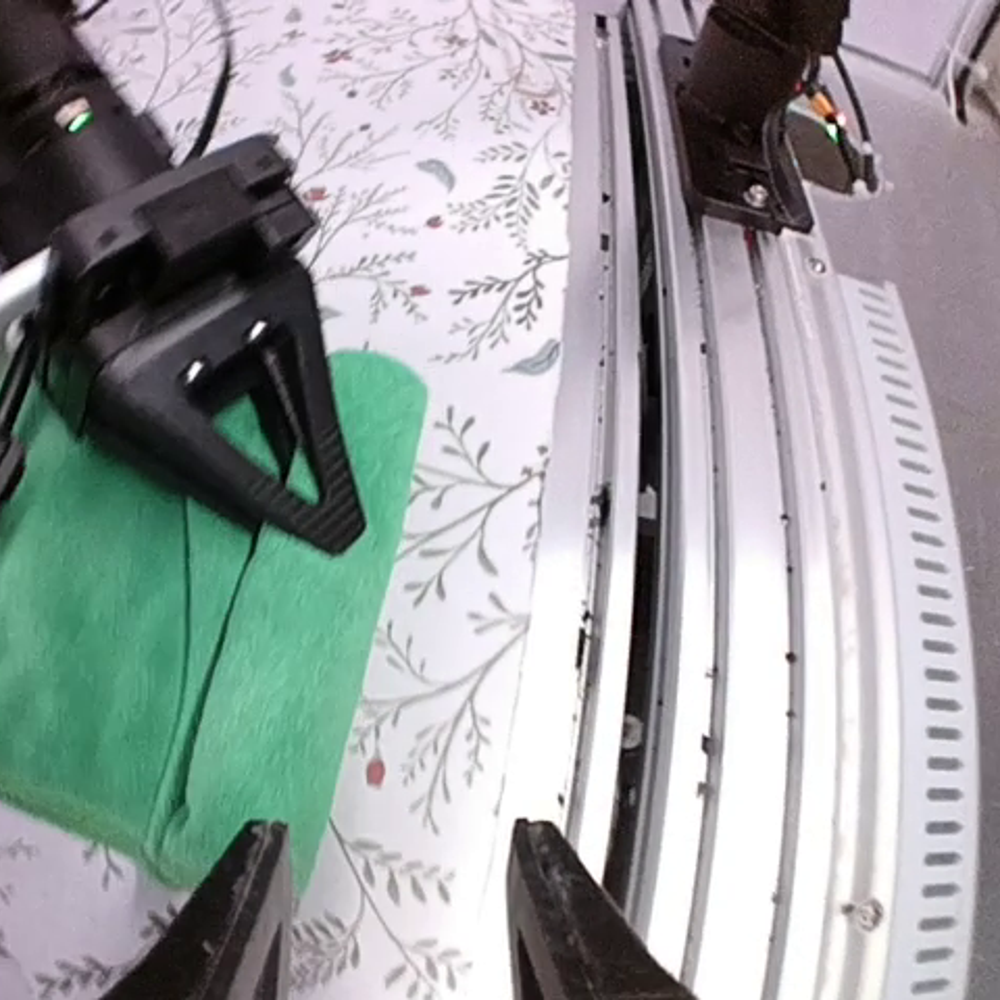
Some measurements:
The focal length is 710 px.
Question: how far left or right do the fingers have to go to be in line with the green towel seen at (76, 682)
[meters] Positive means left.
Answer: +0.093

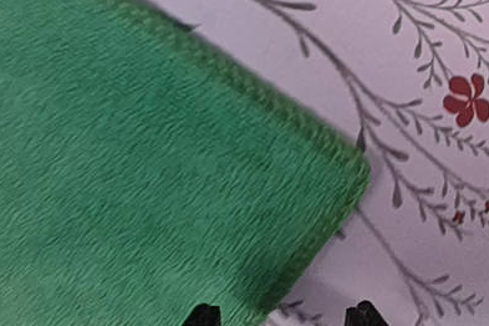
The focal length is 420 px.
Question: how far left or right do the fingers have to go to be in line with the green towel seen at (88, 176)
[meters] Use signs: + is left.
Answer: +0.050

